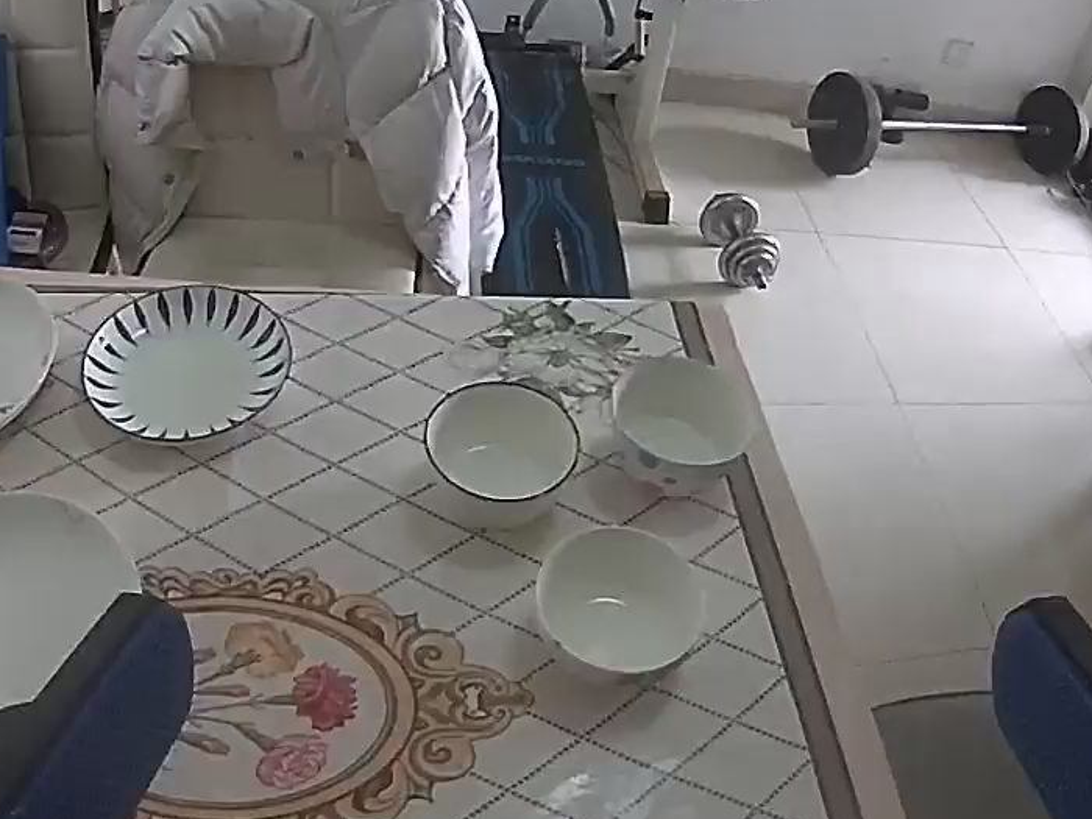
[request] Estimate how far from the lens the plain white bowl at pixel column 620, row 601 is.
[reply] roughly 66.2 centimeters
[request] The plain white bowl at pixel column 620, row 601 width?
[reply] roughly 12.0 centimeters
